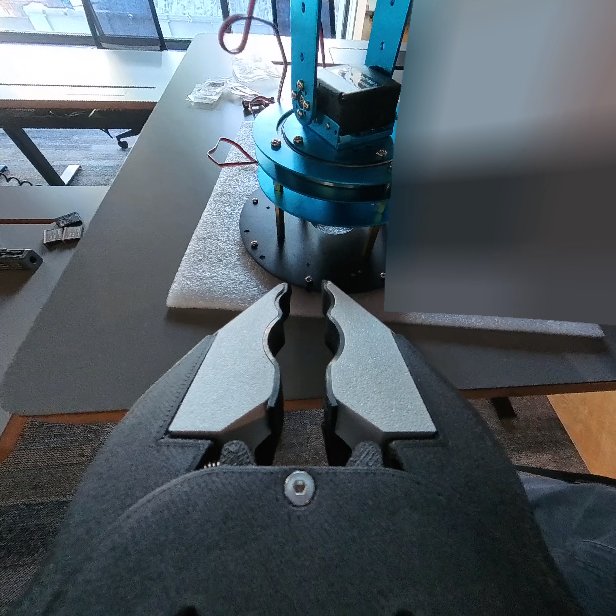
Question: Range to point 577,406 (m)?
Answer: 1.185 m

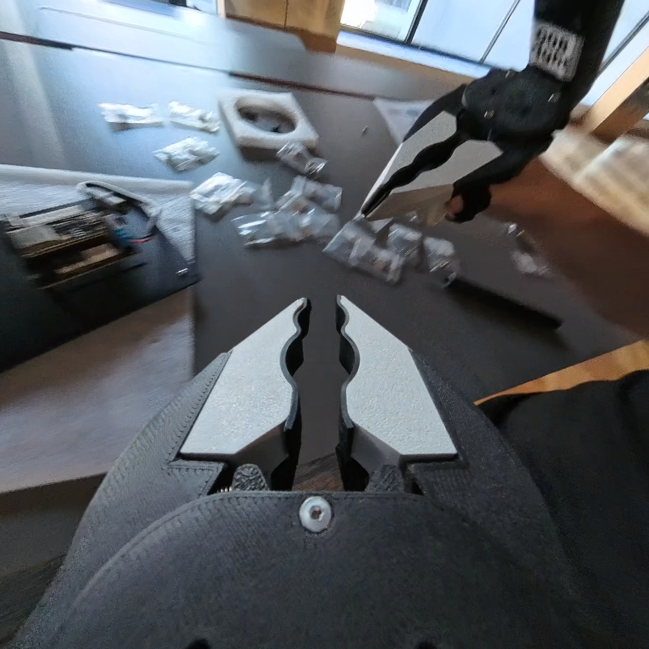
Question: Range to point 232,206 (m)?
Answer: 0.313 m

